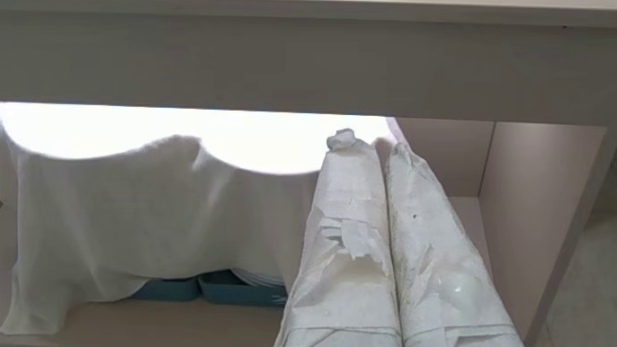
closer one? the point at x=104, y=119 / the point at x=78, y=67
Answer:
The point at x=78, y=67.
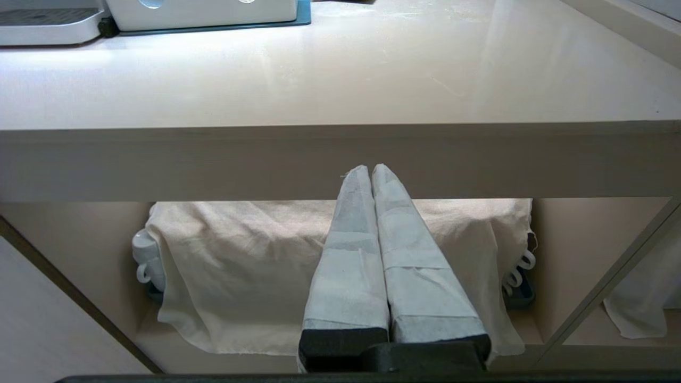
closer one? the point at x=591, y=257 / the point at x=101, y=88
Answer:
The point at x=101, y=88.
